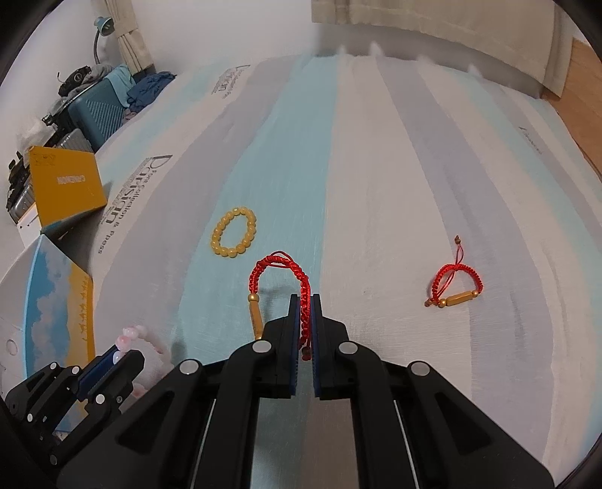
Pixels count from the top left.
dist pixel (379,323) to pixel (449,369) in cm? approx 8.3 cm
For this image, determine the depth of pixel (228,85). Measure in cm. I'd estimate 61.9 cm.
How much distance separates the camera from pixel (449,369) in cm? Close to 15.6 cm.
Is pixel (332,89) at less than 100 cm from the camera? Yes.
